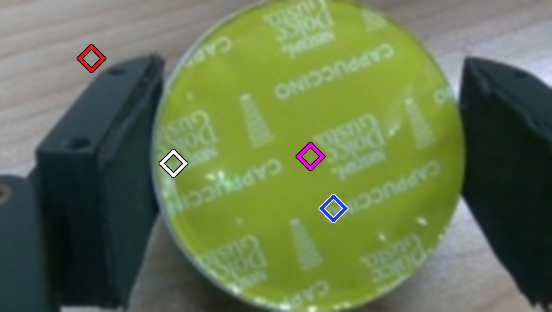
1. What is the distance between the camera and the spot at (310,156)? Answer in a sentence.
The spot at (310,156) lies at roughly 8.2cm from the camera.
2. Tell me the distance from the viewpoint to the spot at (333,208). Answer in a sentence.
From the viewpoint of this photo, the spot at (333,208) is 8.3cm away.
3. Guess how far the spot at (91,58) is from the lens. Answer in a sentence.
The spot at (91,58) appears at a camera distance of 13.3cm.
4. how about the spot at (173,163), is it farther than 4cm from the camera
Yes.
